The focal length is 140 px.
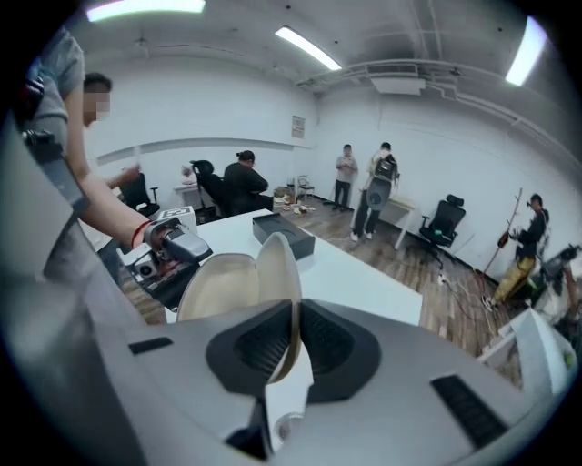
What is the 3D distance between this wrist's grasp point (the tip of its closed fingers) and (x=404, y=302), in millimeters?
444

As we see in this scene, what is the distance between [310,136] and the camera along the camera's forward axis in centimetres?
351.0

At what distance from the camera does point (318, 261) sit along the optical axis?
478mm

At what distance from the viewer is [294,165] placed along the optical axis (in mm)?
3669

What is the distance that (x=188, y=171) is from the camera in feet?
5.83

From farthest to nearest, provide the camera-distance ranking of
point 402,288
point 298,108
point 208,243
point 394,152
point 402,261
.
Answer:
point 298,108 → point 394,152 → point 402,261 → point 208,243 → point 402,288

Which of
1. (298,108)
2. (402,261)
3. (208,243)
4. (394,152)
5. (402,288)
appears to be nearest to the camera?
(402,288)

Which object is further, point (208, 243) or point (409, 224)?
point (409, 224)

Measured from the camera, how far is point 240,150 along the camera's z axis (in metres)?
2.61

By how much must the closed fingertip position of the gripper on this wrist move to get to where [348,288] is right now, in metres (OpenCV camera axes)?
(0.166, 0.119, 0.276)

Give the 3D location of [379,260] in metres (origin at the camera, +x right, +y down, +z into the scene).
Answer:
(1.176, 0.405, 1.741)

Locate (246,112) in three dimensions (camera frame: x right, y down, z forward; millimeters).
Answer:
(-1017, -2483, 2239)

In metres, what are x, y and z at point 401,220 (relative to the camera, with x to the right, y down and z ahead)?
(2.317, -0.246, 2.587)

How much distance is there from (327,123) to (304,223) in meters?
2.96

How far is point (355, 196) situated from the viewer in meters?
3.27

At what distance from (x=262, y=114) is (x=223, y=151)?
1.21 meters

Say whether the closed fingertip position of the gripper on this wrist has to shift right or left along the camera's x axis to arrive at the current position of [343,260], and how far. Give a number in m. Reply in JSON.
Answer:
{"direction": "right", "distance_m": 0.184}

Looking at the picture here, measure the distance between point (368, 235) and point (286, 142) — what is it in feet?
9.65

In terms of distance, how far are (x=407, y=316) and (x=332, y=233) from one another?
2.05 meters

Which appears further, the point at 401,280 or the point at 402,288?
the point at 401,280

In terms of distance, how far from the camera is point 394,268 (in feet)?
5.30

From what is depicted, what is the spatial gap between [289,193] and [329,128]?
2114 millimetres

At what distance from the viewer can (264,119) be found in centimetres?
253.6

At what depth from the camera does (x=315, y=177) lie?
4.00m

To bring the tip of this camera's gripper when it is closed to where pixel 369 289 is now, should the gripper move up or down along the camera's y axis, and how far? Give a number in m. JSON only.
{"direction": "down", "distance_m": 0.127}

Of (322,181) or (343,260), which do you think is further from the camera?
(322,181)

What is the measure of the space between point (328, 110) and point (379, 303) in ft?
14.52
